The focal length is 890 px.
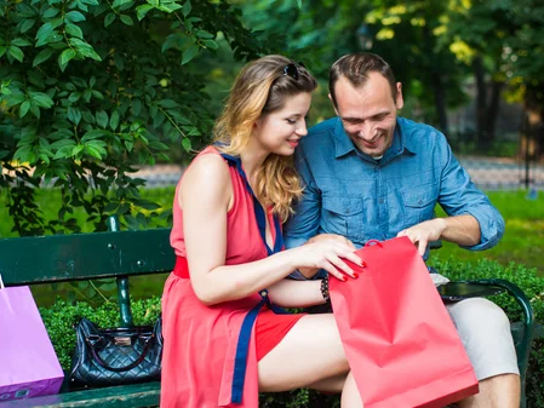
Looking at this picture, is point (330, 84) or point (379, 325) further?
point (330, 84)

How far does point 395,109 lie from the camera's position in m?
3.40

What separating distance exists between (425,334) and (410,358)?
0.29 ft

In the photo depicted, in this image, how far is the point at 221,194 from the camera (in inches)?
114

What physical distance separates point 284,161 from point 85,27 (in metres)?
1.45

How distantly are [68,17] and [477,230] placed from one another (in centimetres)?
189

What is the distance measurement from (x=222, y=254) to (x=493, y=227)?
115cm

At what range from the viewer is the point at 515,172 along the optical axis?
62.8 ft

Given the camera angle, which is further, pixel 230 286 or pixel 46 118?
pixel 46 118

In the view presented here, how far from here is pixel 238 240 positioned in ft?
9.90

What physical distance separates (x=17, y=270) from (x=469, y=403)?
70.6 inches

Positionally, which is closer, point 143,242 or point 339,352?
point 339,352

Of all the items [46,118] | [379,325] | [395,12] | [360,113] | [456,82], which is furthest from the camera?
[456,82]

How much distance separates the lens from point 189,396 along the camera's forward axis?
9.46ft

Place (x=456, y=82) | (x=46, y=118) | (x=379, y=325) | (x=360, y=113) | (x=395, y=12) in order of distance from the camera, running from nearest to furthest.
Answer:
(x=379, y=325) → (x=360, y=113) → (x=46, y=118) → (x=395, y=12) → (x=456, y=82)

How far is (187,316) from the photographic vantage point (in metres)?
2.95

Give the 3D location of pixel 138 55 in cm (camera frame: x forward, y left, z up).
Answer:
(442, 67, 74)

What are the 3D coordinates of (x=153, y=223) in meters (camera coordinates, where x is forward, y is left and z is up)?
(4.64, 0.62, -0.10)

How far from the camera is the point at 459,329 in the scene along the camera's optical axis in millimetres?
3028

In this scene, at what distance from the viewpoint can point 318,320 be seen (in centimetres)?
289

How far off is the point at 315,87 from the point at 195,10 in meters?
1.65

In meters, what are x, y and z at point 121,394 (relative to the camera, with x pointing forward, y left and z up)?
(3.03, 0.52, -0.65)

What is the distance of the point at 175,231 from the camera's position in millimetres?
3077
